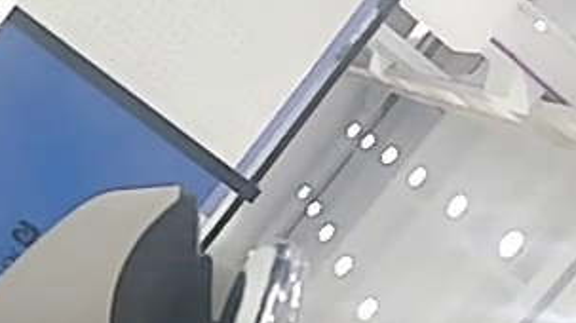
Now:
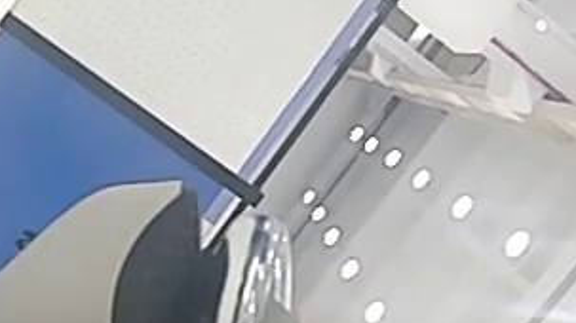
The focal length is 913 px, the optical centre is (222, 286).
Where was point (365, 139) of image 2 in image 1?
[362, 136]
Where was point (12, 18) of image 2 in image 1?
[18, 11]
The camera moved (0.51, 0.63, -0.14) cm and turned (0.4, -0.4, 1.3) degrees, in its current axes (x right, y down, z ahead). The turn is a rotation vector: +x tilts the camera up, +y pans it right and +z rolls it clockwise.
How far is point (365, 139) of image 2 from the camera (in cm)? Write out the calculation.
In image 1: (362, 136)
Lens distortion: small
With the camera's turn undone = (362, 136) rotated by (-0.4, 0.4, -1.3) degrees = (365, 139)
Shift in x = 365 - 365 = 0 px, too small to triangulate
Depth by eye ~ 792.2 cm
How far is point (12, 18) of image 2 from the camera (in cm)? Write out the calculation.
In image 1: (18, 11)
Lens distortion: small
With the camera's turn undone = (18, 11) rotated by (-0.4, 0.4, -1.3) degrees = (19, 23)
Shift in x = 19 - 12 = 7 px, too small to triangulate
Depth by eye ~ 300.1 cm
